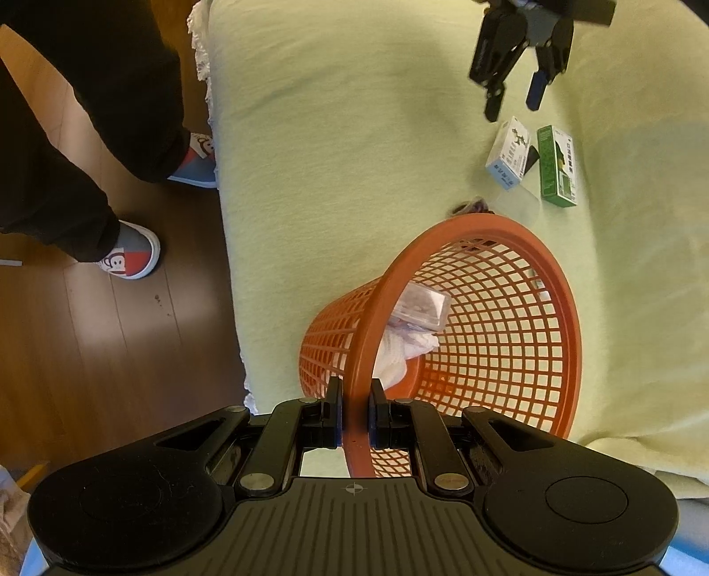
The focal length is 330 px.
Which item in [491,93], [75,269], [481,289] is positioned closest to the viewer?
[481,289]

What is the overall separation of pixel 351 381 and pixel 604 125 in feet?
1.980

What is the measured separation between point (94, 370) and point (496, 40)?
3.130ft

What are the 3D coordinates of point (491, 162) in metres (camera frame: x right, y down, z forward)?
(0.149, -0.151, 0.304)

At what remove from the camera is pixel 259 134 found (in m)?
0.290

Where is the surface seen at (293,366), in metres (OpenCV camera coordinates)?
(-0.056, 0.060, 0.312)

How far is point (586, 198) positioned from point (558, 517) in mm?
536

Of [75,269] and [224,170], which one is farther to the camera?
[75,269]

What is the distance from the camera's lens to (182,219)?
2.161 ft

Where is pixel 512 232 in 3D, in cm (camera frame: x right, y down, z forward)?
(8.1, -3.7, 15.0)

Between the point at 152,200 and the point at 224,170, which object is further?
the point at 152,200

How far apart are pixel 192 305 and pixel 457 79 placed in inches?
26.17

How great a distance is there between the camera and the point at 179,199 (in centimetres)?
65.4

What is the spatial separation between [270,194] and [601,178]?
531 millimetres

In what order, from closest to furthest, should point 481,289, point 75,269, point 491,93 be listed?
point 481,289, point 491,93, point 75,269

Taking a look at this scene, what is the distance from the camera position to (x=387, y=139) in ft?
1.037

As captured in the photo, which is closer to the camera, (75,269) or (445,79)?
(445,79)

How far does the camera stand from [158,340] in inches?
25.75

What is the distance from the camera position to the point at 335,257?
311 mm

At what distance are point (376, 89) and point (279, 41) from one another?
12.9 cm

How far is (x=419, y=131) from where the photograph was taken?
12.80 inches

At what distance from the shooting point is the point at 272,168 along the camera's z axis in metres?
0.295

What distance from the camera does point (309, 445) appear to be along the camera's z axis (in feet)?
0.303
